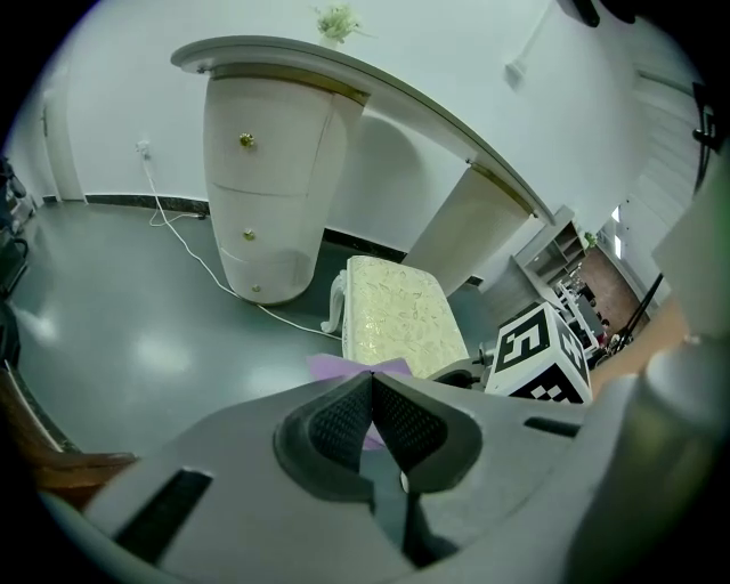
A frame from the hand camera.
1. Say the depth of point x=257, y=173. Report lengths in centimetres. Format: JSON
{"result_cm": 26.7}
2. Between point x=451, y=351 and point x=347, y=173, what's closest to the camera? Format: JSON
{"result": "point x=451, y=351"}
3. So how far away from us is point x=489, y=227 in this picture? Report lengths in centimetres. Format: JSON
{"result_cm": 46.4}
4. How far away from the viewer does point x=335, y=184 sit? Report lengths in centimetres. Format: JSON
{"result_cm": 44.4}
